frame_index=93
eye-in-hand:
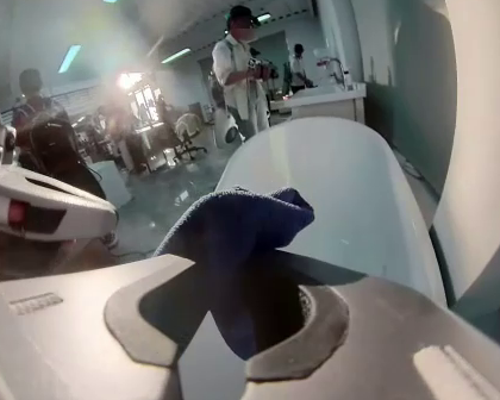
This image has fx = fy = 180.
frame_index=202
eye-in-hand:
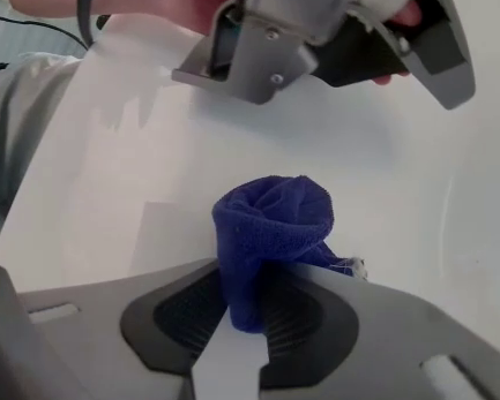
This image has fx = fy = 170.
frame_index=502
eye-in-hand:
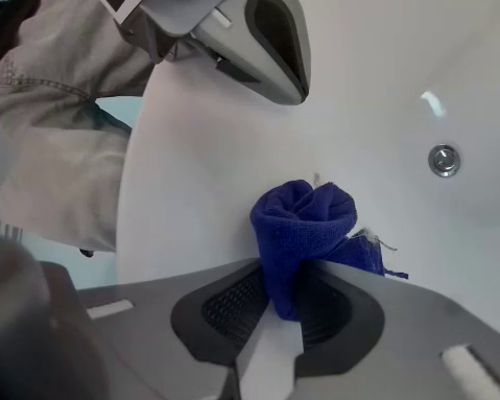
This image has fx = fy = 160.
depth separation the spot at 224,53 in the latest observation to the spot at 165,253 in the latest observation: 9.0 cm
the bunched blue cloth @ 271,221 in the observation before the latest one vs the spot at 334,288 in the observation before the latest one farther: the bunched blue cloth @ 271,221 in the observation before the latest one
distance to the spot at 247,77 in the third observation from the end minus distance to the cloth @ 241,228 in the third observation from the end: 105.6 cm
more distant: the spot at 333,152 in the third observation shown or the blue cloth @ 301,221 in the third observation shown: the spot at 333,152 in the third observation shown
